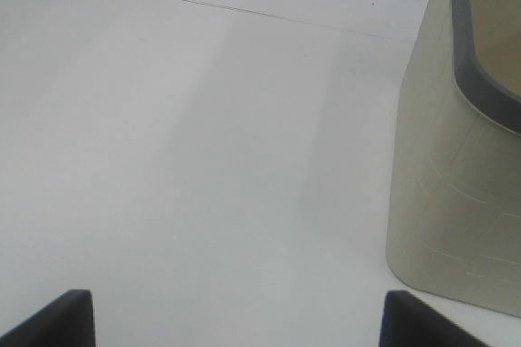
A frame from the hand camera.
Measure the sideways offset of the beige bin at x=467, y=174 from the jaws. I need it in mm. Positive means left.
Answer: -149
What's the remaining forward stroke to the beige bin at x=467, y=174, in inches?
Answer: 7.0
